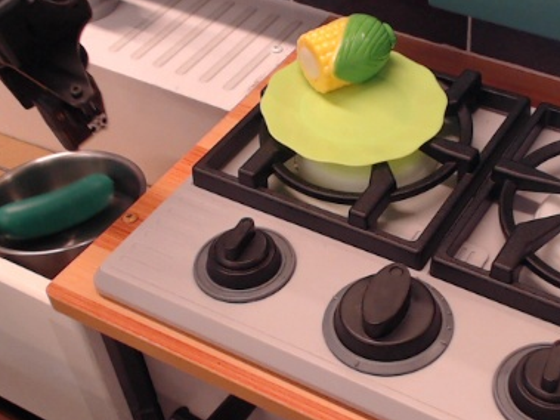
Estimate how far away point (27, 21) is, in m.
0.43
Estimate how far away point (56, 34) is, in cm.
44.9
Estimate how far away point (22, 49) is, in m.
0.44
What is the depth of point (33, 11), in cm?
42.7
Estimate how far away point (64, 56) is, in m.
0.45
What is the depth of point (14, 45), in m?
0.43
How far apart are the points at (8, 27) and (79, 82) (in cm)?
4.0
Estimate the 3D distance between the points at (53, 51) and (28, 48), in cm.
1.2
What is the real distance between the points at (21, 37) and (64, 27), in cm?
2.4
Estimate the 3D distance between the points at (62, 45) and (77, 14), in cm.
1.8
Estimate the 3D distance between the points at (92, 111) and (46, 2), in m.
0.06
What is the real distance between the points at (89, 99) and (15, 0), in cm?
6.5
